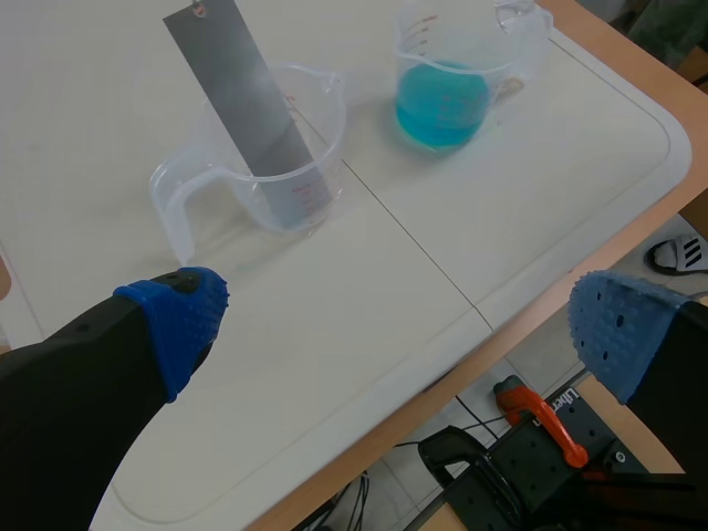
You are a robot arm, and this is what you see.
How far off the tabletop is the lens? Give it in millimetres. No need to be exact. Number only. 286
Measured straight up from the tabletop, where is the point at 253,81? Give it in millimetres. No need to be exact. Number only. 78
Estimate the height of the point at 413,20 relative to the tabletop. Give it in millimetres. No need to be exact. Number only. 63
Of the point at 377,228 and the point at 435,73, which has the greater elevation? point at 435,73
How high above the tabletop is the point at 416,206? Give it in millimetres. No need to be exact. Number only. 0
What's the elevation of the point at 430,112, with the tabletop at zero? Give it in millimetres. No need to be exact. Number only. 35
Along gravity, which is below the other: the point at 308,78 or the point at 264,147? point at 264,147
